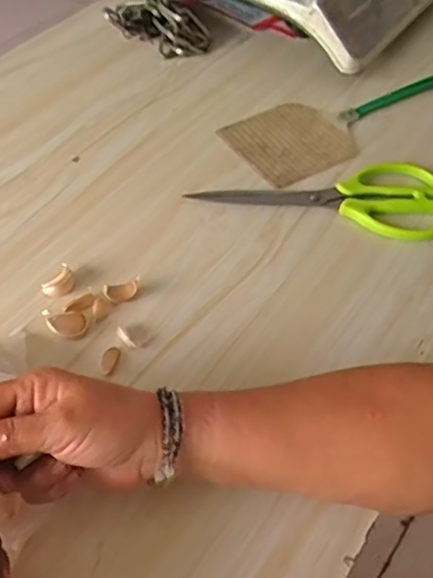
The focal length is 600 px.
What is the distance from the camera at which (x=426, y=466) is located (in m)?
0.366

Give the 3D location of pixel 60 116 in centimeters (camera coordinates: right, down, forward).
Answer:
(-16.9, -18.6, 64.3)

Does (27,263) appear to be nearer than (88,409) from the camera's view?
No

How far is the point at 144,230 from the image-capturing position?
54.3 centimetres

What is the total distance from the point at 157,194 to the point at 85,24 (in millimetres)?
280

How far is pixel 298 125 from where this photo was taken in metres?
0.646

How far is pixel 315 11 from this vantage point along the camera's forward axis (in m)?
0.665

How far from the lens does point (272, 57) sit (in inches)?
28.64

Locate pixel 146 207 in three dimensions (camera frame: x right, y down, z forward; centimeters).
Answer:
(-6.6, -7.6, 56.4)

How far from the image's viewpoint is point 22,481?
0.348 m

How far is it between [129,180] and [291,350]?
0.770 ft

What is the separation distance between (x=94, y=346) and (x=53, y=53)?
409 millimetres

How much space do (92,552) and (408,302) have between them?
320 millimetres

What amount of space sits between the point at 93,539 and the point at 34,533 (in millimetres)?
37

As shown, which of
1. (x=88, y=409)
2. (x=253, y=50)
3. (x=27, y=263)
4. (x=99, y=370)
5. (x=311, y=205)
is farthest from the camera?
(x=253, y=50)

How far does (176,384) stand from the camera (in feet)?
1.515

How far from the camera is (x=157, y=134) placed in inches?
24.67

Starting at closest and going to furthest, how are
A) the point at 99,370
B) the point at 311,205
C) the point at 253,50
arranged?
the point at 99,370, the point at 311,205, the point at 253,50

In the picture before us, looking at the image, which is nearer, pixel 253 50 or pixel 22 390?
pixel 22 390

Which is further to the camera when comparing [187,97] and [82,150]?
[187,97]

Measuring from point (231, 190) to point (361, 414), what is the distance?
27.9 cm

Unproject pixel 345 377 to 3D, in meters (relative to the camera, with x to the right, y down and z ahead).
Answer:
(0.082, 0.057, 0.392)

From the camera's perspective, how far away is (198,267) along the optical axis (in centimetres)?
52.3
